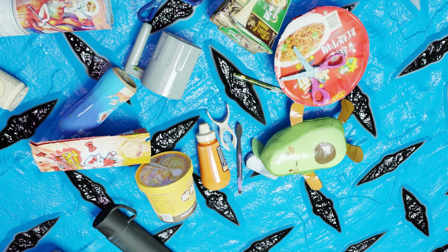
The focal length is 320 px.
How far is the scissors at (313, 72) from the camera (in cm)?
61.3
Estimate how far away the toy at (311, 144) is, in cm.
70.6
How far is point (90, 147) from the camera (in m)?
0.59
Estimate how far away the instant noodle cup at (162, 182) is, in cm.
68.3
